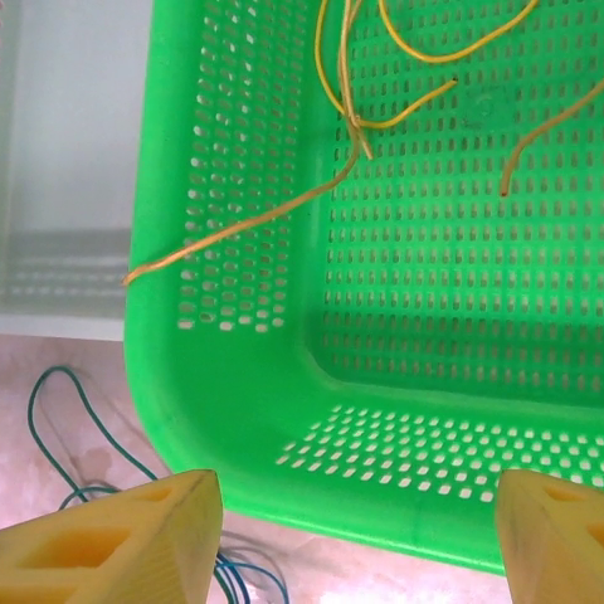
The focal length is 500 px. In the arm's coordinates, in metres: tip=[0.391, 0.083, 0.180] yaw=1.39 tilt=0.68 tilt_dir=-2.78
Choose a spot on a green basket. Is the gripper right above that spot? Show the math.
Green basket: at (415, 336)
Spot straight below the gripper: (479, 418)
Offset right in the image ≈ -0.034 m
Offset up in the image ≈ 0.040 m
Image right, in the arm's axes = (cos(yaw), sin(yaw)) = (cos(1.39), sin(1.39)) = (0.180, 0.984)
Image up, in the arm's axes = (-sin(yaw), cos(yaw)) = (-0.984, 0.180)
Move = offset right · image right + offset up · image up = -0.034 · (0.180, 0.984) + 0.040 · (-0.984, 0.180) = (-0.045, -0.026) m
Target = tip + move = (0.391, 0.083) + (-0.045, -0.026) = (0.346, 0.057) m
Distance to move = √((-0.045)² + (-0.026)²) = 0.052 m
Lined up (within 0.02 m)? 0.052 ≥ 0.02, so no
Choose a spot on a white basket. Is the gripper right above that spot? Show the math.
White basket: at (49, 72)
Spot straight below the gripper: (479, 418)
Offset right in the image ≈ -0.317 m
Offset up in the image ≈ 0.252 m
Image right, in the arm's axes = (cos(yaw), sin(yaw)) = (cos(1.39), sin(1.39)) = (0.180, 0.984)
Image up, in the arm's axes = (-sin(yaw), cos(yaw)) = (-0.984, 0.180)
Move = offset right · image right + offset up · image up = -0.317 · (0.180, 0.984) + 0.252 · (-0.984, 0.180) = (-0.305, -0.267) m
Target = tip + move = (0.391, 0.083) + (-0.305, -0.267) = (0.086, -0.184) m
Distance to move = √((-0.305)² + (-0.267)²) = 0.405 m
Lined up (within 0.02 m)? 0.405 ≥ 0.02, so no
